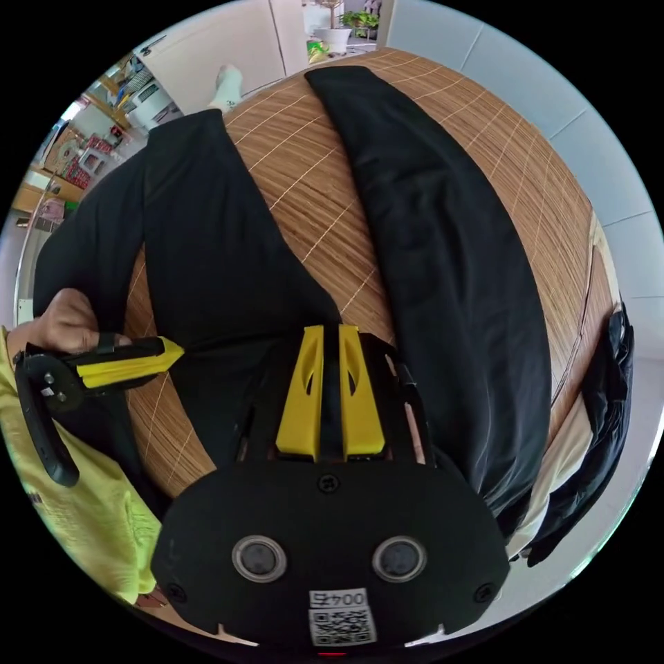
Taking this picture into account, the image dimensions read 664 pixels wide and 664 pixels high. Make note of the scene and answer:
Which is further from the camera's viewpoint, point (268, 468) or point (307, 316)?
point (307, 316)

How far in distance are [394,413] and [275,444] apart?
0.046 meters

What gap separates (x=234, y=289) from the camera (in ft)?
0.536

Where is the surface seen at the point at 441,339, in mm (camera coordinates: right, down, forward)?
(96, 0, 160)

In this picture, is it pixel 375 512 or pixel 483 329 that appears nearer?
pixel 375 512

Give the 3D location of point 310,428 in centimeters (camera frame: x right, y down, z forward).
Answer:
(-0.9, 3.2, 6.5)

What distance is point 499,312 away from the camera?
161 mm

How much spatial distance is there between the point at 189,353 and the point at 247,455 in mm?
173

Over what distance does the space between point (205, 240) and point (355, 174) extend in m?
0.168

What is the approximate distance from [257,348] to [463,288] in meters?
0.201

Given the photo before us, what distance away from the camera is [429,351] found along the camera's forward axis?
0.163 m

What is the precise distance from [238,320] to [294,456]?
0.474 ft

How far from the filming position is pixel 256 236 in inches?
6.27

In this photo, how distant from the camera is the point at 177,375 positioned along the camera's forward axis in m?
0.175

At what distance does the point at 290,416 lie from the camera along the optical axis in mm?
69

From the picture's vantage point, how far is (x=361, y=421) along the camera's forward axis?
0.222 feet

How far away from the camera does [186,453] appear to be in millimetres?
203

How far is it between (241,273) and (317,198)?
10.7cm

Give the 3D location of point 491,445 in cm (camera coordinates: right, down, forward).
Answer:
(19.4, 13.1, 17.2)

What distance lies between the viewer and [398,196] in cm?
15.1
